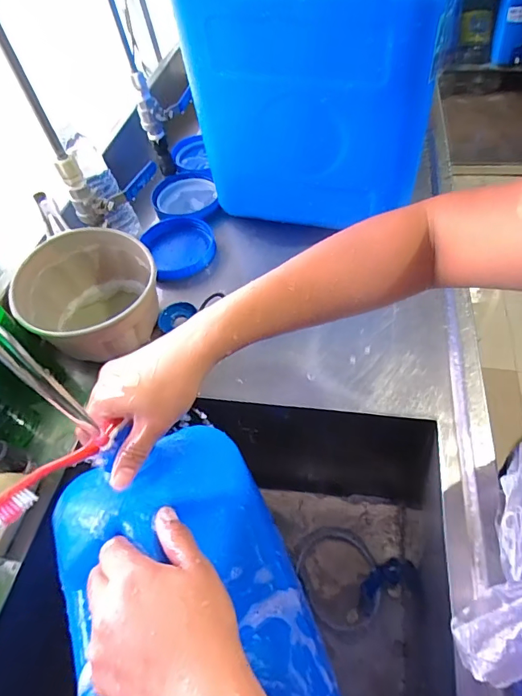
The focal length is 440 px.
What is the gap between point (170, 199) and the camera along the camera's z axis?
31.53 inches

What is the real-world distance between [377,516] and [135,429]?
0.589m

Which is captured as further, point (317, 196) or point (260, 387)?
point (317, 196)

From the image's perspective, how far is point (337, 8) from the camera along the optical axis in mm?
418

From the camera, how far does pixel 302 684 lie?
12.63 inches

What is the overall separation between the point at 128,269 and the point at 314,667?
1.710 ft

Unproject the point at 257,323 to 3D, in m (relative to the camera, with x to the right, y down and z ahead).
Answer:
(-0.002, -0.021, 0.344)

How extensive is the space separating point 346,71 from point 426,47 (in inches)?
3.66

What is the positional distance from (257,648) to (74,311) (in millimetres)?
502

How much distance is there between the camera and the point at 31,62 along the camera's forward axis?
73.2 centimetres

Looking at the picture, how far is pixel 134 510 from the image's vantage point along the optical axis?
0.348m

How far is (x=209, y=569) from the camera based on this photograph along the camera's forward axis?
0.306 m

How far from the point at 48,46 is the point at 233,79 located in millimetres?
403

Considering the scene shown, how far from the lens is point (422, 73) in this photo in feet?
1.517

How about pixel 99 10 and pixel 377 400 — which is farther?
pixel 99 10

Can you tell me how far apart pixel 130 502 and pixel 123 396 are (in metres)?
0.077

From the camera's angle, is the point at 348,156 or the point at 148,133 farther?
the point at 148,133

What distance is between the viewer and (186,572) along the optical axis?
301mm

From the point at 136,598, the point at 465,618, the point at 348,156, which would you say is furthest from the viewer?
the point at 348,156

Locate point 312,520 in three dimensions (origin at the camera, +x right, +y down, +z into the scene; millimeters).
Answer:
(96, 301, 823)

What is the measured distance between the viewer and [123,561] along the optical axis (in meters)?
0.309

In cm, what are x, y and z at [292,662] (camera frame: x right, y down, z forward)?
(2.5, 21.3, 33.1)

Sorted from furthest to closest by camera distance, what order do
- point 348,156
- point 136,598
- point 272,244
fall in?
point 272,244 > point 348,156 > point 136,598
